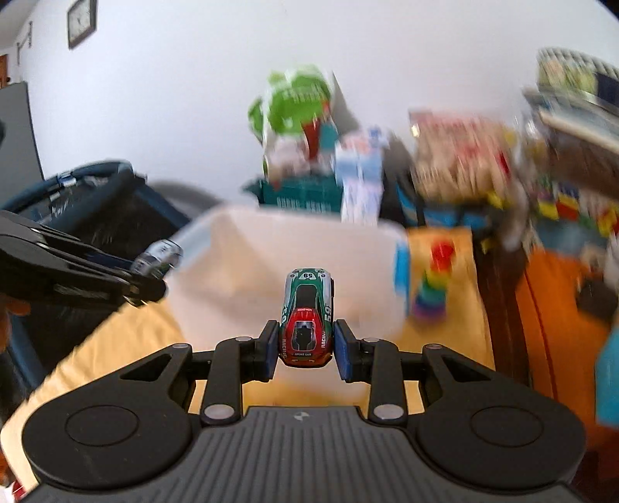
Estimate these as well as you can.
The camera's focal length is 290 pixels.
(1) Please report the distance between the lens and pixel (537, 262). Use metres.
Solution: That's 0.368 m.
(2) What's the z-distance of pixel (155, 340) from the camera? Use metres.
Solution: The depth is 0.375 m.
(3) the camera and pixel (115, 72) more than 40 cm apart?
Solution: yes
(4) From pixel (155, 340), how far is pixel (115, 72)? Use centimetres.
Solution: Around 104.8 cm.
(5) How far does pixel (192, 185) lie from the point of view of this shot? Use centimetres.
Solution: Close to 99.3 cm.
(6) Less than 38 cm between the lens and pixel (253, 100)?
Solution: no
